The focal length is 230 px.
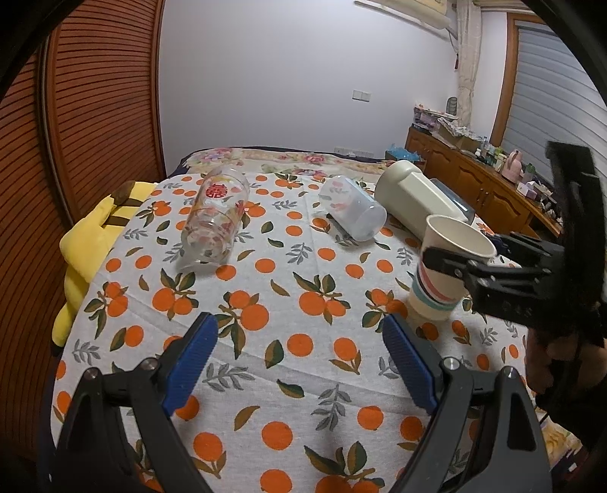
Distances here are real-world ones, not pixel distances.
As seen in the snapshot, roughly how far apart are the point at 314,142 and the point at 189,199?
2.018 meters

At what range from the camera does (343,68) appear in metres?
1.571

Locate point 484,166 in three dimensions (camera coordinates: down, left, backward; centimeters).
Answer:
(-64.5, -138.6, -127.2)

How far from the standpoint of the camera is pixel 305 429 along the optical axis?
0.412ft

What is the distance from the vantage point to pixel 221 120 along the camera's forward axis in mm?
1782

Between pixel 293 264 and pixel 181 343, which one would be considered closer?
pixel 181 343

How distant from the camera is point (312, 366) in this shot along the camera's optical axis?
6.46 inches

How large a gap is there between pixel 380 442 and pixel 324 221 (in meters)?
0.270

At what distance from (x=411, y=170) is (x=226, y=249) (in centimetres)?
27.6

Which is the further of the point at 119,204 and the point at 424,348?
the point at 119,204

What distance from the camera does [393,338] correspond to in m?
0.100

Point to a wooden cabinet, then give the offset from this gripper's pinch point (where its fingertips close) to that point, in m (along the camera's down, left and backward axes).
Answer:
(474, 182), offset (-0.535, -1.254, -1.156)

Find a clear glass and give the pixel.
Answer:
(214, 220)

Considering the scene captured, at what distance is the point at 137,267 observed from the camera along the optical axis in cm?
21.0

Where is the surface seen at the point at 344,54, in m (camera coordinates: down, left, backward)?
(-1.732, -0.381, -1.476)

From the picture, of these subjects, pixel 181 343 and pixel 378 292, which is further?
pixel 378 292

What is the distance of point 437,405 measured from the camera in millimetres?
54

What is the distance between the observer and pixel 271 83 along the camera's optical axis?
1.622 m

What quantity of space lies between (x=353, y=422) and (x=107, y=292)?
0.832ft

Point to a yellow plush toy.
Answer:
(95, 243)

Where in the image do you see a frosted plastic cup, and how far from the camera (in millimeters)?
[353, 212], 270 millimeters
